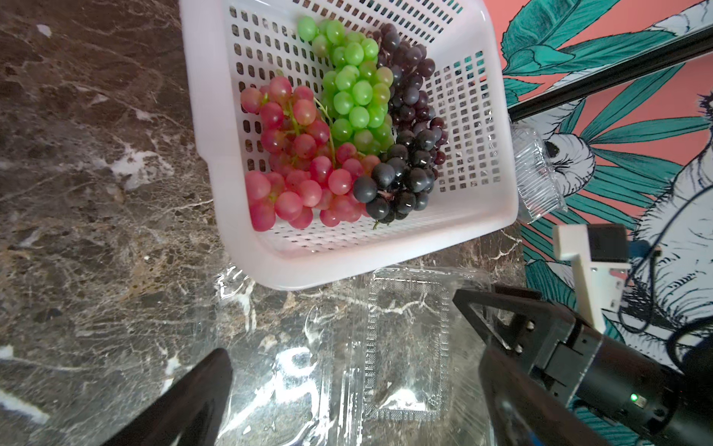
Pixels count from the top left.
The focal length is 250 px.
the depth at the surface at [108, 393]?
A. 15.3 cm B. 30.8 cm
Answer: A
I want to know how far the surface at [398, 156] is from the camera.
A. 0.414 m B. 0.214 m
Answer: B
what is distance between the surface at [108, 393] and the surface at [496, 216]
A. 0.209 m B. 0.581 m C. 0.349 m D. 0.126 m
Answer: C
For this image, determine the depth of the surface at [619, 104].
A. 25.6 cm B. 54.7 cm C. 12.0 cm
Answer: B
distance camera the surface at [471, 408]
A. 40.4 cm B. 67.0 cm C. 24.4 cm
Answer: A
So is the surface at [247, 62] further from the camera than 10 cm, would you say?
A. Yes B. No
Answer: A
